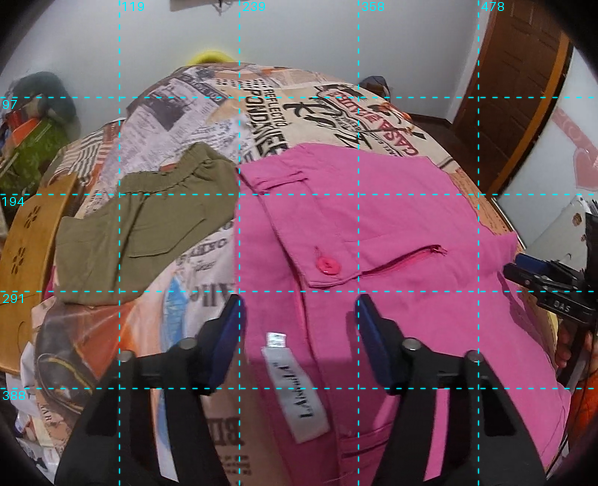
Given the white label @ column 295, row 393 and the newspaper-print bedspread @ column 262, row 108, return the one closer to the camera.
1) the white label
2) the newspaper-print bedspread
1

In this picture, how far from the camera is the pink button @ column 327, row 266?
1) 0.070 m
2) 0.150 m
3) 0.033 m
2

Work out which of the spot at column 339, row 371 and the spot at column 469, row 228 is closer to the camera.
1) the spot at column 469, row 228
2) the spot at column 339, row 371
2

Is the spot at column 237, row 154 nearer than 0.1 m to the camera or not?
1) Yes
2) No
2

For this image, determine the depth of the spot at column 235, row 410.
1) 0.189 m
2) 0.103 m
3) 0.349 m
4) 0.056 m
2

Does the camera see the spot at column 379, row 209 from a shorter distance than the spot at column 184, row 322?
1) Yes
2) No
2

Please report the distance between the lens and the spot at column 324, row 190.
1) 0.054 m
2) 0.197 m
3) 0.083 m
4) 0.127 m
2

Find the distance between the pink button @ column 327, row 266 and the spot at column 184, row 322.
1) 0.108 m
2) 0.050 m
1

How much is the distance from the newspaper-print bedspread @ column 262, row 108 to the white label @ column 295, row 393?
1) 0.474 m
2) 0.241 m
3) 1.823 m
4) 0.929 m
1

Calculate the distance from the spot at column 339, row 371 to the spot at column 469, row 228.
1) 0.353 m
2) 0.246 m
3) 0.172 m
2

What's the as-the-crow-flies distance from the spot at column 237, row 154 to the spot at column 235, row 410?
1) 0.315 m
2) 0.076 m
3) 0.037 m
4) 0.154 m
1

